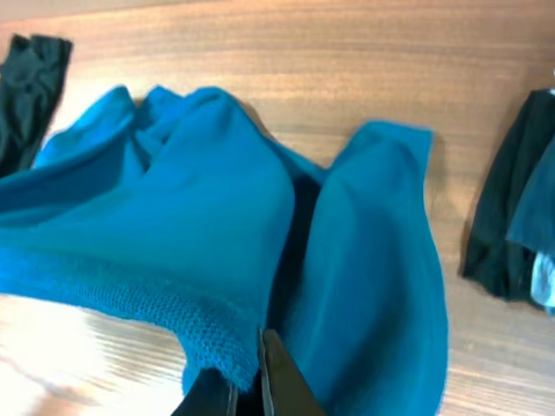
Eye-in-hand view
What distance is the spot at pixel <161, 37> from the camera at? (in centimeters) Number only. 62.3
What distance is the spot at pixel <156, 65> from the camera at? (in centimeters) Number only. 61.3
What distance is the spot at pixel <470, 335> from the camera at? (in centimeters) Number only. 43.3
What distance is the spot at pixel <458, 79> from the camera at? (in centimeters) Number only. 49.8
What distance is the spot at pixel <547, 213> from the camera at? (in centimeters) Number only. 38.1
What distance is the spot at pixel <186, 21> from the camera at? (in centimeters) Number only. 61.8
